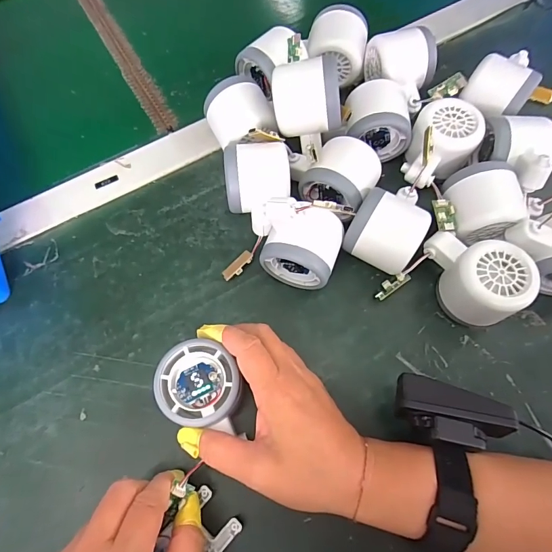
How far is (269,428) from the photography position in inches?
9.31

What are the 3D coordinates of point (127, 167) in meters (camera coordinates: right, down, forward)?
(-0.148, -0.108, 0.378)

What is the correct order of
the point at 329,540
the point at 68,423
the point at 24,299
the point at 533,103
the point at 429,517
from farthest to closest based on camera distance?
the point at 533,103, the point at 24,299, the point at 68,423, the point at 329,540, the point at 429,517

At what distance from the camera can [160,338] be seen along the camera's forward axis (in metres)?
0.321

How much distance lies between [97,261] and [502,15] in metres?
0.523

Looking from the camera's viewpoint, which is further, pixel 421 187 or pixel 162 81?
pixel 162 81

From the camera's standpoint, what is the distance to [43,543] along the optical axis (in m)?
0.263

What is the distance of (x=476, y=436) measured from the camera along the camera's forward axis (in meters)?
0.240

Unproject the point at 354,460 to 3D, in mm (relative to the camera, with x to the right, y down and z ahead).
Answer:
(48, 113, 232)

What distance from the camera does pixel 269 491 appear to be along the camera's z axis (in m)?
0.226

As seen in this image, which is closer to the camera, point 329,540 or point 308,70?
point 329,540

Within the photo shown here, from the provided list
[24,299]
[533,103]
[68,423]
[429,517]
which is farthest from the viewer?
[533,103]

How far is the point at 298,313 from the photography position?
327 millimetres

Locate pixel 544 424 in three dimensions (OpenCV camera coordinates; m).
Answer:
(0.205, 0.114, 0.294)

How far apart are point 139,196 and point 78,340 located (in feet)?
0.477

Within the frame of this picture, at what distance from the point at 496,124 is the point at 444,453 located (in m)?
0.274

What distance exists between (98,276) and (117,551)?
8.48 inches

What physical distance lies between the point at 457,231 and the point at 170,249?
0.830 ft

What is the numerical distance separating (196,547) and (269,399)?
0.103 m

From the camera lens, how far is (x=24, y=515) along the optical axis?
0.886ft

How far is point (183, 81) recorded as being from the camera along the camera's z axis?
1.393 ft

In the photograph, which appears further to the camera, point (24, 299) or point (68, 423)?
point (24, 299)

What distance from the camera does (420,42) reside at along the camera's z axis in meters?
0.366
